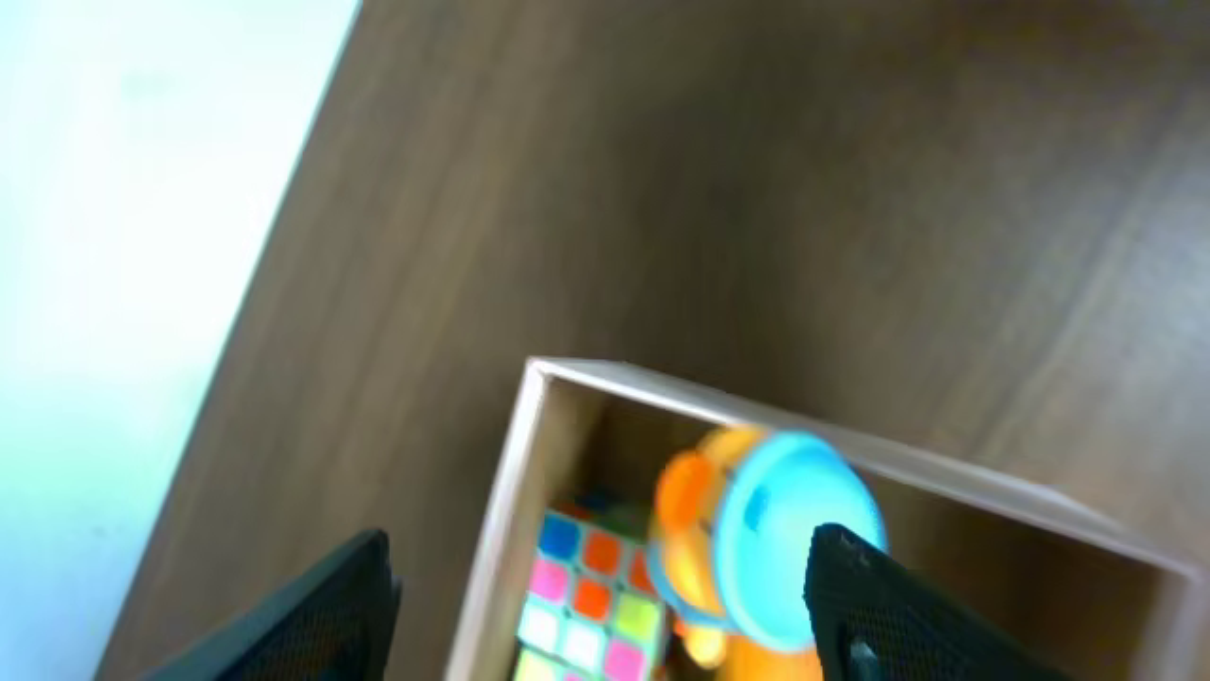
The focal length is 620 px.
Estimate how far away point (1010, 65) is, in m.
0.253
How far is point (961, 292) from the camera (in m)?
0.255
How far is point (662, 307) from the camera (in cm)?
29.9
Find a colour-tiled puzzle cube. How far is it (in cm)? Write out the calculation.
Location: (590, 632)
Opposite edges: (528, 594), (664, 626)
Apparent size = sqrt((664 - 528)^2 + (626 - 594)^2) = 140 px
Real size: about 5.7 cm
Depth = focal length * real size / apparent size = 620 * 5.7 / 140 = 25.2 cm
